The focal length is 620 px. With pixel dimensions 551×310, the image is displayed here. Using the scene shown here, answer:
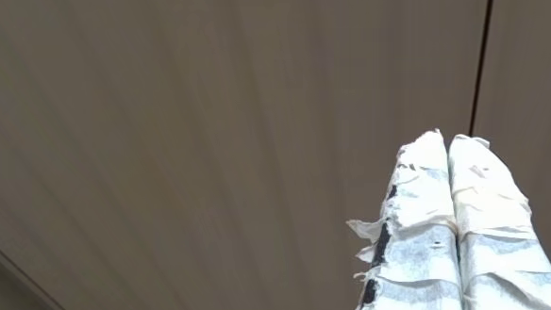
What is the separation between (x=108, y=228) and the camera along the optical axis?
55.4 cm

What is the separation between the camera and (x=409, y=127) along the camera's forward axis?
40.7 centimetres

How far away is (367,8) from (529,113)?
0.446 feet

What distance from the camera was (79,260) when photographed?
1.998 ft

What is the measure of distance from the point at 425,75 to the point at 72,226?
338mm

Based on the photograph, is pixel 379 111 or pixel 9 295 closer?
pixel 379 111

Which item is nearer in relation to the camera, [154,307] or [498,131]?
[498,131]

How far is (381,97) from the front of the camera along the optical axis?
0.39 meters

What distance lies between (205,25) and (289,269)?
298 millimetres

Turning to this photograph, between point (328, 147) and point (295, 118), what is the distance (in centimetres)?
3.6

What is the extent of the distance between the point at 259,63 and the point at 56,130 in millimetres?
160

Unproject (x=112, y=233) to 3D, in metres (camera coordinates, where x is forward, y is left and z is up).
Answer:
(0.560, 0.136, -0.068)

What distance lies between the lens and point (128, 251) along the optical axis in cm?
58.7

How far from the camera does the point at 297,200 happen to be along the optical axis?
491 millimetres

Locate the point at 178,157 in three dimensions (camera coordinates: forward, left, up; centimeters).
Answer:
(46.2, 6.6, -0.3)

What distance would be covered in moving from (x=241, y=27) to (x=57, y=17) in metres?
0.10

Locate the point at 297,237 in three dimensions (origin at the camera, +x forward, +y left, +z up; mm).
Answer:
(542, -21, -73)

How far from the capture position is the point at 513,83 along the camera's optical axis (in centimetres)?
36.4

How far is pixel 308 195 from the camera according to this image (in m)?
0.48

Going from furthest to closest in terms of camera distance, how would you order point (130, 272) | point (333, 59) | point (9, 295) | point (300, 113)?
1. point (9, 295)
2. point (130, 272)
3. point (300, 113)
4. point (333, 59)

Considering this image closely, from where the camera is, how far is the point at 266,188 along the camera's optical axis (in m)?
0.48

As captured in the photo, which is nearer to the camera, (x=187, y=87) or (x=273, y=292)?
(x=187, y=87)

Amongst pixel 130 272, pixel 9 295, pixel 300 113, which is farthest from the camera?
pixel 9 295
